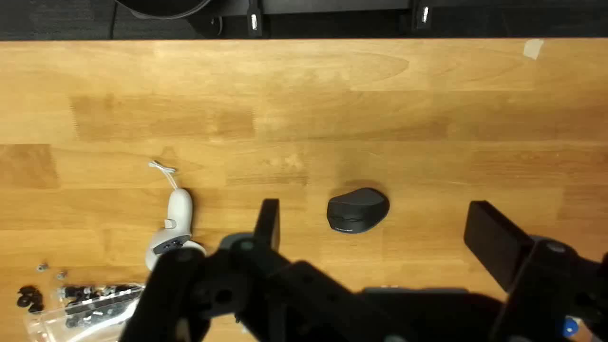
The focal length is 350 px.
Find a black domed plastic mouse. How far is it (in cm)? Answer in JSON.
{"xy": [357, 209], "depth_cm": 55.5}
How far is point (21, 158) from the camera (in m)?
0.563
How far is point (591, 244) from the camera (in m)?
0.616
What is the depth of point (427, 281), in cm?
64.7
